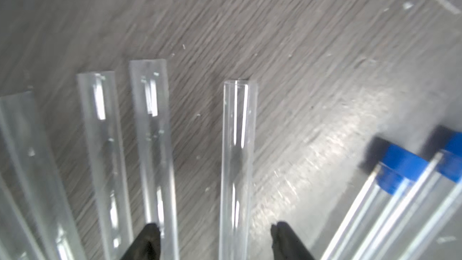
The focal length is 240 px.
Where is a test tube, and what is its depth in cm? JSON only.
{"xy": [239, 89], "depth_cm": 11.5}
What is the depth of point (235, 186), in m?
0.125
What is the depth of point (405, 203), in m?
0.123
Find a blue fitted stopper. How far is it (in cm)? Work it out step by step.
Pixel: (403, 165)
Opposite edges: (386, 191), (410, 152)
Size in pixels = √((410 - 386)² + (191 - 152)²) = 46 px
Actual size ≈ 2.0 cm
Depth = focal length · actual size / size in pixels = 240 · 2.0 / 46 = 10.4 cm
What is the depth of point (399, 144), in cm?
11.7
